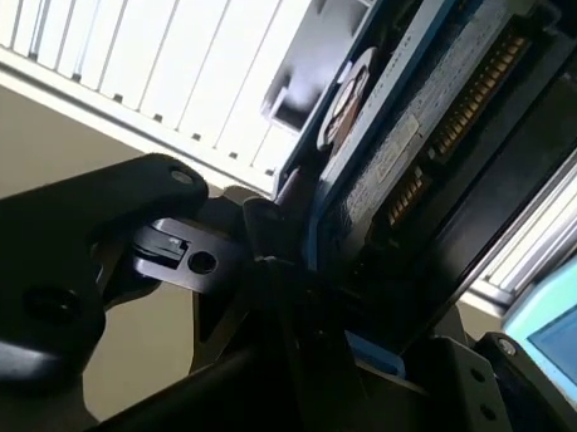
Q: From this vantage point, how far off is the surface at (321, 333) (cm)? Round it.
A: ~9 cm
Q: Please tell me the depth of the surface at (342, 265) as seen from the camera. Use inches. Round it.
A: ~4 in
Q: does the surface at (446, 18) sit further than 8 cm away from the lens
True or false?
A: true
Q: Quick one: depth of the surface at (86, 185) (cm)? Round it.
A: ~10 cm
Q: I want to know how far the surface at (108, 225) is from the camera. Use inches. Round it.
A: ~4 in
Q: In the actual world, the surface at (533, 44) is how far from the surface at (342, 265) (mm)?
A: ~59 mm
